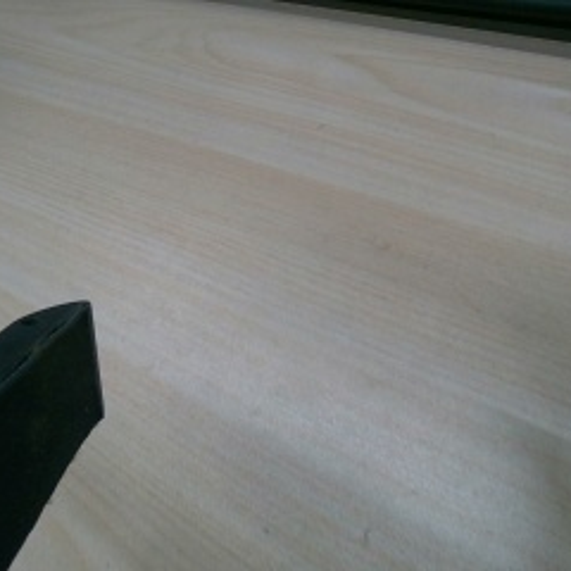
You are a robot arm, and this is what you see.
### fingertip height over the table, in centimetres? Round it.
The tips are 2 centimetres up.

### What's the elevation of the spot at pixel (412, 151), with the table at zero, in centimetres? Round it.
It's 0 centimetres up.

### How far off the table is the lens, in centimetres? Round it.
The camera is at 11 centimetres.

